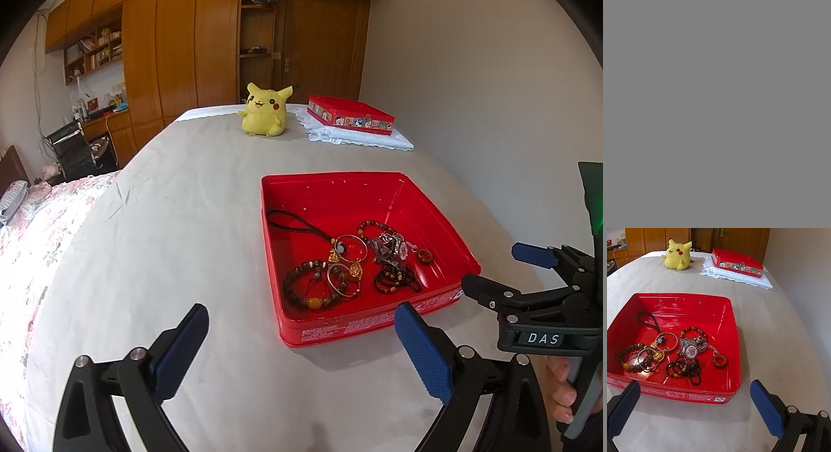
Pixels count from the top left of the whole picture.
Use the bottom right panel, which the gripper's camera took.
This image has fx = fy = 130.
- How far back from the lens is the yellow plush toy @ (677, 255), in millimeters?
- 495 mm
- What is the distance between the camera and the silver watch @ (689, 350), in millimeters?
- 236 mm
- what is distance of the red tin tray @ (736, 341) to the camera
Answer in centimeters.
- 22.8 cm
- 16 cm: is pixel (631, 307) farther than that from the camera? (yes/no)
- yes
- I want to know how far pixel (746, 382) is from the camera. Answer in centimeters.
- 25.1 cm
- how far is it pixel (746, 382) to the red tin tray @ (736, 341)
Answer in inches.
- 3.4 in
